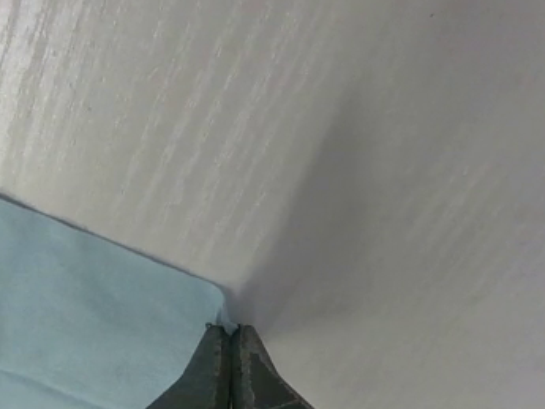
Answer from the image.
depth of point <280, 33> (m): 0.12
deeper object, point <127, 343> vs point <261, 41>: point <127, 343>
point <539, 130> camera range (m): 0.13
